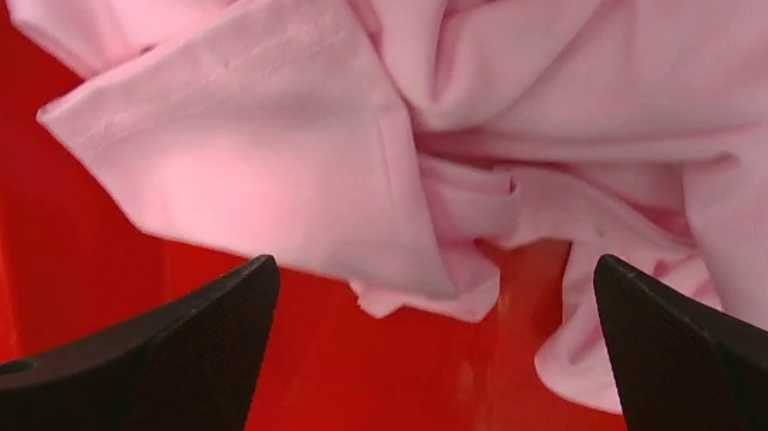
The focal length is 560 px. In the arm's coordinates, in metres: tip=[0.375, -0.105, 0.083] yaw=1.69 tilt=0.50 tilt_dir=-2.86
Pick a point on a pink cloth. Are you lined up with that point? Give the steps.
Pink cloth: pixel (360, 65)
Where the gripper would land: (436, 258)
Offset right in the picture ≈ -0.019 m
Offset up in the picture ≈ 0.052 m
Picture right, in the arm's axes = (cos(yaw), sin(yaw)) = (cos(1.69), sin(1.69)) = (-0.119, 0.993)
Picture up, in the arm's axes = (-sin(yaw), cos(yaw)) = (-0.993, -0.119)
Move = offset right * picture right + offset up * picture up = -0.019 * (-0.119, 0.993) + 0.052 * (-0.993, -0.119) = (-0.049, -0.025) m
Target = tip + move = (0.375, -0.105) + (-0.049, -0.025) = (0.326, -0.130) m
Length of the move = sqrt((-0.049)^2 + (-0.025)^2) = 0.055 m
Lined up (within 0.02 m)? 0.055 >= 0.02, so no
